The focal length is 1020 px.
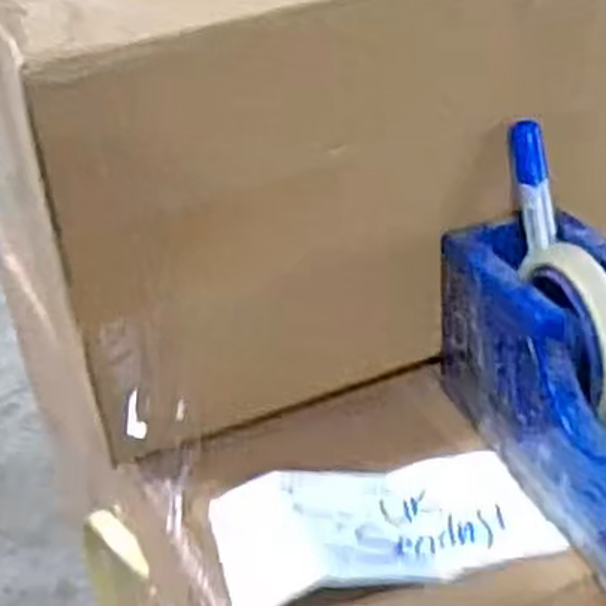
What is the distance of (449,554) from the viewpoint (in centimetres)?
47.4

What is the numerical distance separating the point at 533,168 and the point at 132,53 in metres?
0.22

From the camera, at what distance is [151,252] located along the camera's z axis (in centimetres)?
48.3

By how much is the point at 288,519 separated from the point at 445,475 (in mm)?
98

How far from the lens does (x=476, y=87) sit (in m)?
0.52

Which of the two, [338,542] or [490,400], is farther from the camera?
[490,400]

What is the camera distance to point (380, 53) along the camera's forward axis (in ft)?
1.63

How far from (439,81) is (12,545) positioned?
1979 mm

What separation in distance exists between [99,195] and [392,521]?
0.21 metres

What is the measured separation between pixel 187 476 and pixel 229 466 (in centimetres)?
2.5

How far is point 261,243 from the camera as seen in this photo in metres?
0.51

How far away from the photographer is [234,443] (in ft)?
1.76

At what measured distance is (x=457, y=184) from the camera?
0.55 m

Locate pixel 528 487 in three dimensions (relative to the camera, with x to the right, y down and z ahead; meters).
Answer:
(0.110, 0.090, 0.505)

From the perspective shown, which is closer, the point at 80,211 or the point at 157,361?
the point at 80,211

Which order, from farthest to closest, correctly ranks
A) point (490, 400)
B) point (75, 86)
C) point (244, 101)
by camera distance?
point (490, 400)
point (244, 101)
point (75, 86)

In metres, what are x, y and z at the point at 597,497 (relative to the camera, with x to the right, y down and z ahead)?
(0.130, 0.085, 0.455)

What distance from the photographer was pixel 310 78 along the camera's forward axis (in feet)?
1.60

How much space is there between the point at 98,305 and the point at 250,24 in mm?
151

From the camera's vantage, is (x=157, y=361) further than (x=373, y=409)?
No

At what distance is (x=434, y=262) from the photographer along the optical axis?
561mm

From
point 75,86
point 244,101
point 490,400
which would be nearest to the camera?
point 75,86

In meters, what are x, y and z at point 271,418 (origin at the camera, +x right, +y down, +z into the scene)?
(-0.017, 0.061, 0.544)
